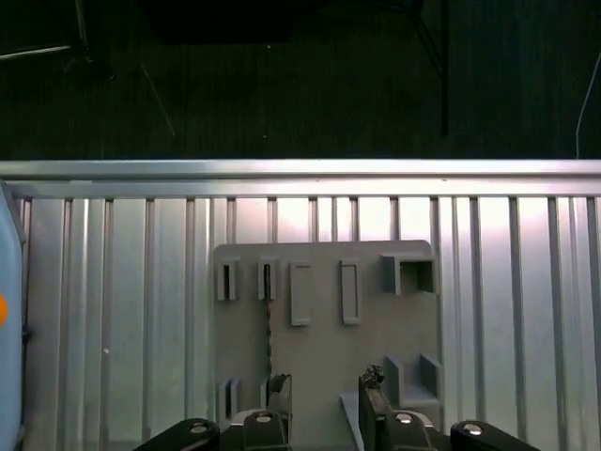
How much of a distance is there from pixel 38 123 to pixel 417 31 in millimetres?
1225

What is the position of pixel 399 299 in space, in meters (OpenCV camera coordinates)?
(0.095, 0.065, 0.352)

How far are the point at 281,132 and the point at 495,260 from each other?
91.0cm

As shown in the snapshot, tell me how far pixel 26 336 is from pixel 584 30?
1698 mm

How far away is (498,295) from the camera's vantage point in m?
0.360

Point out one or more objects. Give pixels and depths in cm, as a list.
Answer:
- grey holder tray (325, 353): 34.7 cm

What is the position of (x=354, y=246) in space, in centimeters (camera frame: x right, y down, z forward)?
(5.2, 1.5, 35.4)

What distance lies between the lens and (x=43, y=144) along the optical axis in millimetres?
1160

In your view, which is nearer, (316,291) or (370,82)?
(316,291)

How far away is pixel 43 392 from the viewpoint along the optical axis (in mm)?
346

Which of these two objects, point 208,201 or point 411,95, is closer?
point 208,201

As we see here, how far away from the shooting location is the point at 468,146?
3.874 feet

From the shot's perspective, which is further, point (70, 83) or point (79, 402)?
point (70, 83)

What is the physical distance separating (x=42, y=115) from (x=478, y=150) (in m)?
1.390

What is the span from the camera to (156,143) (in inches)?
45.73

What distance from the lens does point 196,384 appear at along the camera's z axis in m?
0.350

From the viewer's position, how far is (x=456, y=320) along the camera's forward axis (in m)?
0.359

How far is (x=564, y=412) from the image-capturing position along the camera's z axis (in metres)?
0.356
